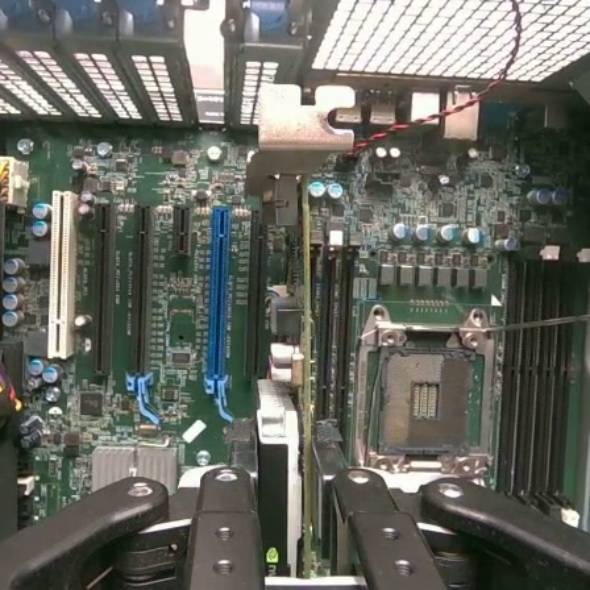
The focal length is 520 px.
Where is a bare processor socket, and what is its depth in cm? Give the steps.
Pixel: (420, 399)
Edges: (424, 452), (428, 351)
Span in pixels = √((428 - 424)² + (452 - 351)²) = 101 px
True span ≈ 5.6 cm
Distance from the camera = focal length · true span / span in pixels = 520 · 5.6 / 101 = 28.8 cm
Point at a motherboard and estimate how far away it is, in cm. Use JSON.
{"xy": [161, 353], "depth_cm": 27.9}
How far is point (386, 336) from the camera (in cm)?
28.0
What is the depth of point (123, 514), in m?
0.092
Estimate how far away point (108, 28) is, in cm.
16.9
